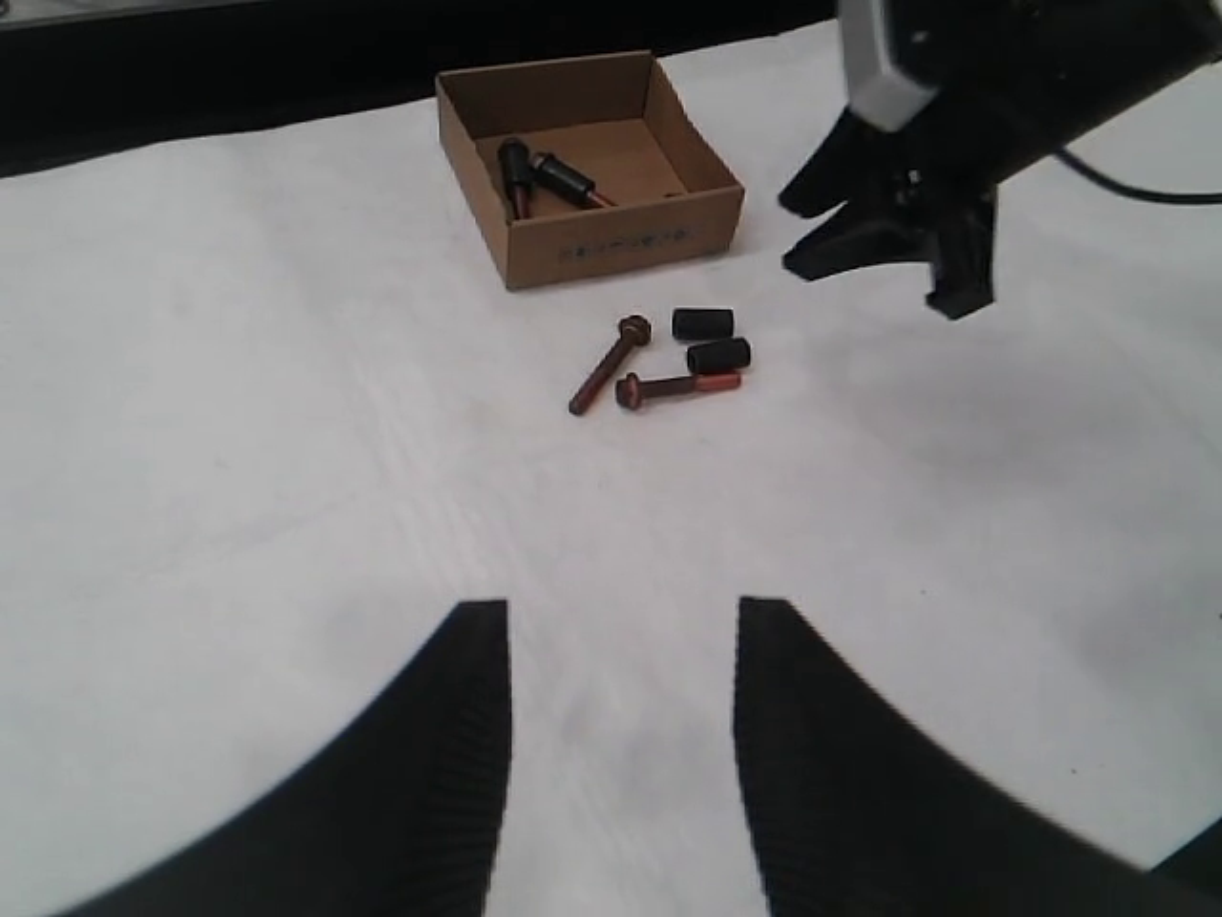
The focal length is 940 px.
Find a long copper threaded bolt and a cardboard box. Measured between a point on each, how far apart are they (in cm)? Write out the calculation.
Long copper threaded bolt: pixel (634, 329), depth: about 51.6 cm
Cardboard box: pixel (608, 113), depth: about 63.6 cm
Gap in the image plane: about 15.7 cm
Depth gap = 63.6 - 51.6 = 12.0 cm
Straight-line distance = sqrt(gap in the image plane^2 + depth gap^2) = sqrt(15.7^2 + 12.0^2) = 19.8 cm
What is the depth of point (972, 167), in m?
0.326
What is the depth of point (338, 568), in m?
0.426
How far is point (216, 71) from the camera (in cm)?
59.7
